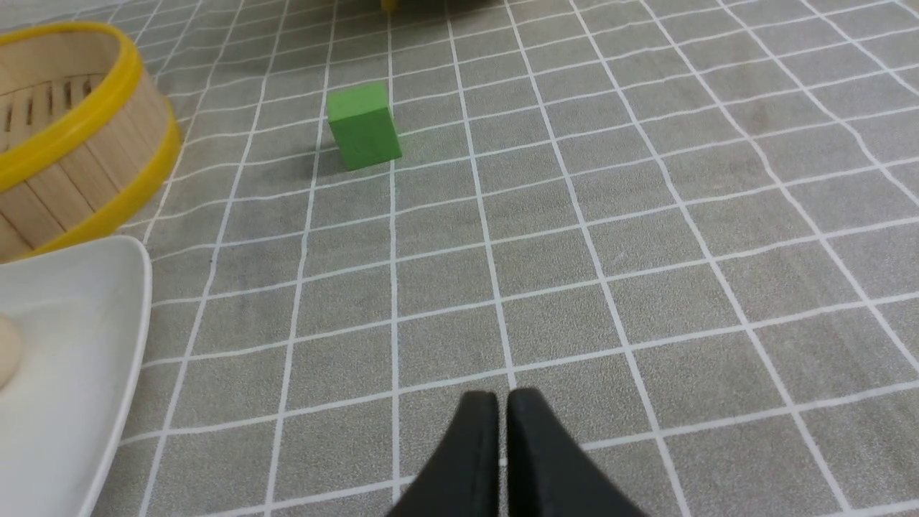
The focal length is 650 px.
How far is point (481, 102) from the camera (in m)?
0.41
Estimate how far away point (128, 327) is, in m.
0.30
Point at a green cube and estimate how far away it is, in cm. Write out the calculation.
Location: (362, 126)
Edges: (353, 88), (371, 165)
Size in pixels = sqrt((371 - 353)**2 + (165 - 88)**2) = 79 px
Physical size ~ 4.4 cm
Distance from the camera = focal length * physical size / size in pixels = 650 * 4.4 / 79 = 36.2 cm
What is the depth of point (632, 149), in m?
0.35
